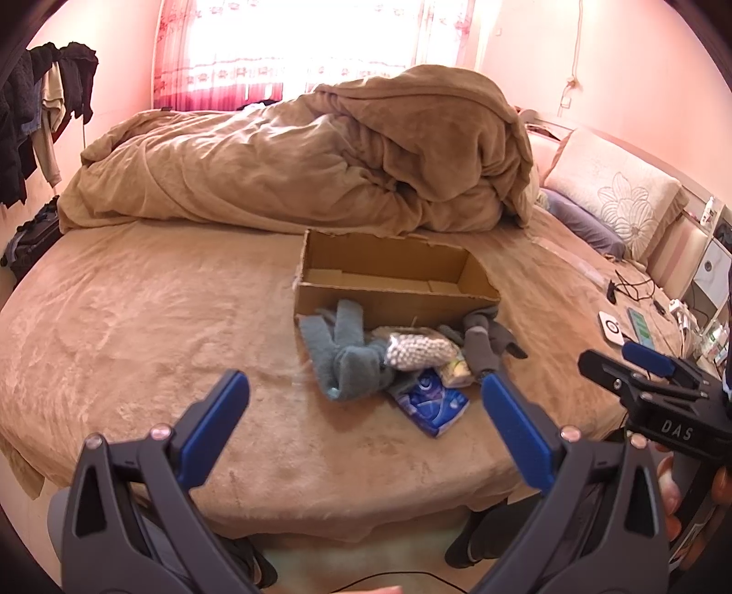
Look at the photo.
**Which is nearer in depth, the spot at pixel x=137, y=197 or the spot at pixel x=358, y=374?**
The spot at pixel x=358, y=374 is closest.

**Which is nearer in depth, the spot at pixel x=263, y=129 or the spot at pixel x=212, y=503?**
The spot at pixel x=212, y=503 is closest.

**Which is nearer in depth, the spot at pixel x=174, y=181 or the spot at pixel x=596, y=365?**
The spot at pixel x=596, y=365 is closest.

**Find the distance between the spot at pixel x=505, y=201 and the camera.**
Around 65.6 centimetres.

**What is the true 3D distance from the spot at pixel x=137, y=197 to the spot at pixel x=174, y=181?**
I get 11.2 centimetres.

